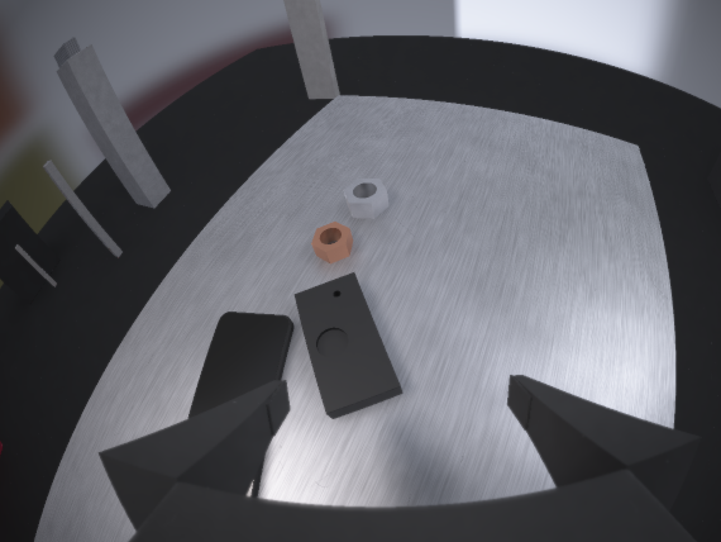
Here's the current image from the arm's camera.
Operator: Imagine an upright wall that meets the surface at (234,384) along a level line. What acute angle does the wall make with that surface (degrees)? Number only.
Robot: 90
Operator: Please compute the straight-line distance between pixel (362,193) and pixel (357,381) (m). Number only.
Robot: 0.20
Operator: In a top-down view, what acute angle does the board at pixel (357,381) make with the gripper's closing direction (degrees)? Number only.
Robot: 70
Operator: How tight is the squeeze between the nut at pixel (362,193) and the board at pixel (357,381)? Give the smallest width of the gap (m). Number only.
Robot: 0.08
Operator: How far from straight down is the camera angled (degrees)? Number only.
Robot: 39
